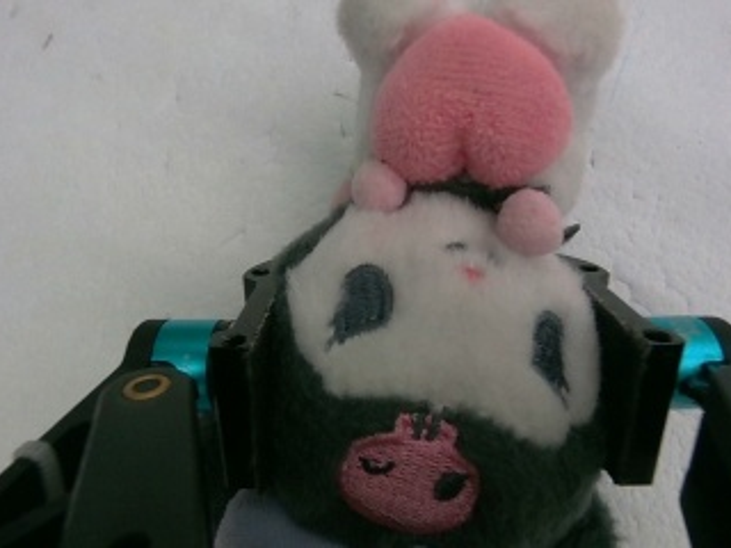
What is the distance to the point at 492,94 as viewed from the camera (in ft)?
0.20

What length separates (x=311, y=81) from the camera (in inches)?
5.14

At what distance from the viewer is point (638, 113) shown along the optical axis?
122 mm

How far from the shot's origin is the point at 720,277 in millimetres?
114

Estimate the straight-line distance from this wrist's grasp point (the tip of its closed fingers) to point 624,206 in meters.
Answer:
0.06

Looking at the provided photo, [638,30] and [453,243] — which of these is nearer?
[453,243]

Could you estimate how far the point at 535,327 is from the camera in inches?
2.39

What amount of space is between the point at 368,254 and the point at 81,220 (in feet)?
0.33

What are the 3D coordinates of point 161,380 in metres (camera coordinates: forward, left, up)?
(0.065, 0.027, -0.014)

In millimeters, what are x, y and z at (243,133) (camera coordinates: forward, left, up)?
(130, 32, 37)

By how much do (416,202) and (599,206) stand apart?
0.239 ft

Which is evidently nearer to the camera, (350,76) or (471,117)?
(471,117)

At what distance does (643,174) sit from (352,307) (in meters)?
0.10

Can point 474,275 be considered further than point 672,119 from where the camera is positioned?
No

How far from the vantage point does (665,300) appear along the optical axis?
0.375 ft

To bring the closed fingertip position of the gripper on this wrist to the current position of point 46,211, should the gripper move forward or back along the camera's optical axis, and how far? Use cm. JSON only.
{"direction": "forward", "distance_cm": 1.9}

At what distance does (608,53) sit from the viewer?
2.58 inches

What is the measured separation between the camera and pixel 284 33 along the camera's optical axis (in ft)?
0.44

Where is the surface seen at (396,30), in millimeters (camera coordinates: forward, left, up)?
(65, -4, 32)

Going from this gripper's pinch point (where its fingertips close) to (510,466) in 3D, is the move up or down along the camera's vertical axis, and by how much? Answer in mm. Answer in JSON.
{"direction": "down", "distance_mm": 17}

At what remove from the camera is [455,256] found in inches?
2.43

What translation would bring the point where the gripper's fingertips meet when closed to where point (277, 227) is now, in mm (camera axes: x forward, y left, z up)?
(13, 31, 18)

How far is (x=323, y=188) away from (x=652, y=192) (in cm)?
8.0

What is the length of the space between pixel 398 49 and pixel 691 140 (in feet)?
0.30
